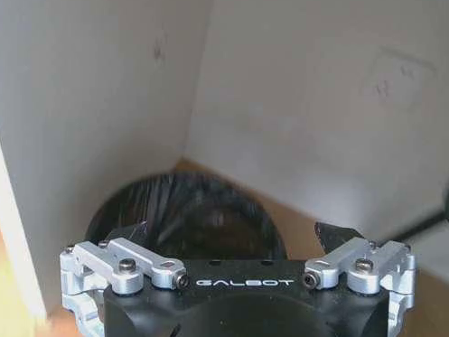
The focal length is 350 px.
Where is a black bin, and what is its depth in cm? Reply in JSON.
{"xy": [188, 213], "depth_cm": 53.1}
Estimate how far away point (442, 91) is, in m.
0.584
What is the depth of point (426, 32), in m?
0.544
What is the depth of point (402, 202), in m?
0.741
